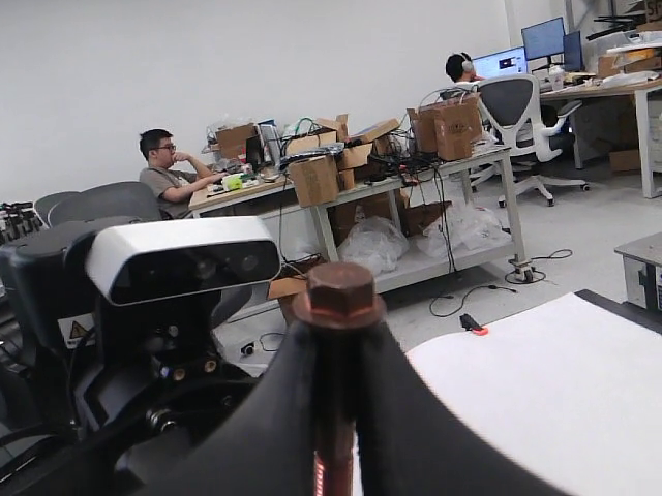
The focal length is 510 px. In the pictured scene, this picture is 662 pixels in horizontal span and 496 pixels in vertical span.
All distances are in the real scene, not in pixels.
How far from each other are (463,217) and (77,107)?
285.1cm

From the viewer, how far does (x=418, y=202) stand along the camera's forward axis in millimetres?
3073

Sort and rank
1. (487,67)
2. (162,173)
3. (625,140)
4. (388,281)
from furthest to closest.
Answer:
(487,67) > (625,140) > (162,173) > (388,281)

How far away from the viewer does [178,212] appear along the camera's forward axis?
3.261m

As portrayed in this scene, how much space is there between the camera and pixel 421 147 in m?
2.568

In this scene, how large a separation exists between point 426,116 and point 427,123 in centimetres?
3.6

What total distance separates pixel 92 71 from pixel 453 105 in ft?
8.836

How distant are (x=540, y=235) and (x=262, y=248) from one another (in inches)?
126.00

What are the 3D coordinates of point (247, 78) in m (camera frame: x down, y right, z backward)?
(-1.143, -0.685, -3.920)

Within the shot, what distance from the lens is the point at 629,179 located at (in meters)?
3.731

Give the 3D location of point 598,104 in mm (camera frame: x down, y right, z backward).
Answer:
(-915, 1990, -3859)

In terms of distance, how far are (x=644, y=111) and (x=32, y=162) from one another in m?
4.139

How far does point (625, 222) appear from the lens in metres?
2.986

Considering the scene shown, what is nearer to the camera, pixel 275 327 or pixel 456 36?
pixel 275 327

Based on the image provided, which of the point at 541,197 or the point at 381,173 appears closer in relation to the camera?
the point at 381,173

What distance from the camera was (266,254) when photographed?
0.206m

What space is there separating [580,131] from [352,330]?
4.287m

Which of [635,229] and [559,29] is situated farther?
[559,29]

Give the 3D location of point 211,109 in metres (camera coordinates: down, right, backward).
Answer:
(-0.899, -0.962, -3.904)

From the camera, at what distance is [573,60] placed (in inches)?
163.46

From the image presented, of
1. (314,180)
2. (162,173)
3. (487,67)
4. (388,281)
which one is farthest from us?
(487,67)

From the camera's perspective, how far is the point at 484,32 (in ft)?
14.528

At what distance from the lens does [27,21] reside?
349.9 cm
